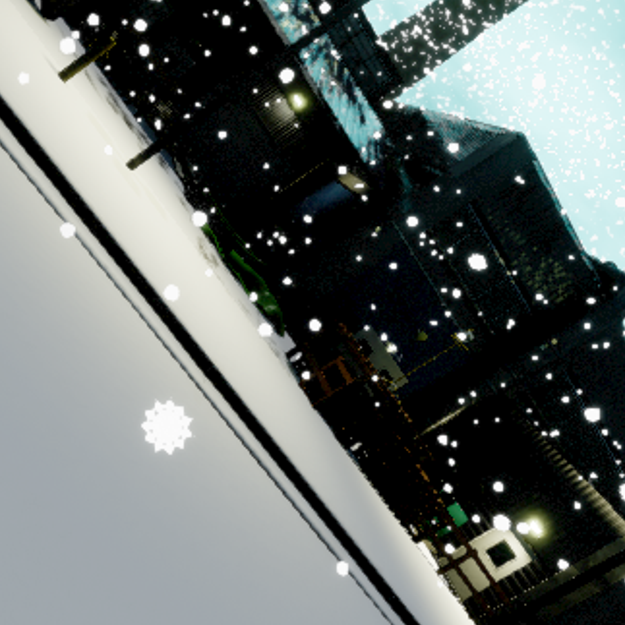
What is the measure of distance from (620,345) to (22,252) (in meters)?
25.3

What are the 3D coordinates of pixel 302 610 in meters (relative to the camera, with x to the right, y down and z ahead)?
(-0.18, 2.93, 6.74)

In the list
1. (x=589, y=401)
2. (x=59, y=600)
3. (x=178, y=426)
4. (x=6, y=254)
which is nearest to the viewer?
(x=178, y=426)

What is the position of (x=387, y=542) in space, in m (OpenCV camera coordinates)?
(1.28, 4.34, 13.16)

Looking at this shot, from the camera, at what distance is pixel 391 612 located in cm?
1057

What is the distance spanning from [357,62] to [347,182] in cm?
687

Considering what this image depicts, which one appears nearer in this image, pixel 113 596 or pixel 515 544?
pixel 113 596

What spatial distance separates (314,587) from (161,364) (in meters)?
3.07

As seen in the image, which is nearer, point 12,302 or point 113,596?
point 113,596

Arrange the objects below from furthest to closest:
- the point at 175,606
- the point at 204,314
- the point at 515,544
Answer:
the point at 515,544 → the point at 204,314 → the point at 175,606

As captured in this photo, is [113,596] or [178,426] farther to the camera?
[113,596]

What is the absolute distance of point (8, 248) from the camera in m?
4.82

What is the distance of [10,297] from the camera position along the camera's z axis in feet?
14.3

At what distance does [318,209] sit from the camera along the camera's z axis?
2639 cm

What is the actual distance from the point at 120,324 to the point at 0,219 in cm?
185

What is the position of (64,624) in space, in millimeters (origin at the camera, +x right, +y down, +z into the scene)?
(-1247, 1529, 3105)

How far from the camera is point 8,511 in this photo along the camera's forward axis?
3118 mm

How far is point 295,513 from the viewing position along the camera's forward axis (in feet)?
28.9

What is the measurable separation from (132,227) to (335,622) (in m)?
5.44

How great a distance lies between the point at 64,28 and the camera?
16.5 meters

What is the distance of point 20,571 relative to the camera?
2.98 metres

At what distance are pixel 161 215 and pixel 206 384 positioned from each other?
15.1 ft

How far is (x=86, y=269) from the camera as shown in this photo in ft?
20.9
